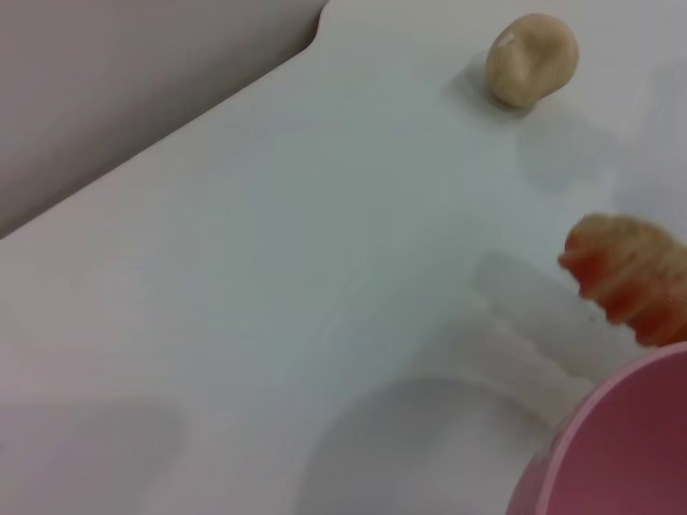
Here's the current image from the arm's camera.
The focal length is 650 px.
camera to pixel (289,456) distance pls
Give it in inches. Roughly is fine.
roughly 12 in
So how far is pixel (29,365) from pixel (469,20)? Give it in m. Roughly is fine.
roughly 0.39 m
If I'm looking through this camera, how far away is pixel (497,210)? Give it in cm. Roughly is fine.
roughly 40 cm
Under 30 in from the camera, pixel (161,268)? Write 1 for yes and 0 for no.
1
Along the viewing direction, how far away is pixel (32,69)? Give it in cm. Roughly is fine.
roughly 31 cm
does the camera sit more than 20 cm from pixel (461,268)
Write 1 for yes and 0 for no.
1
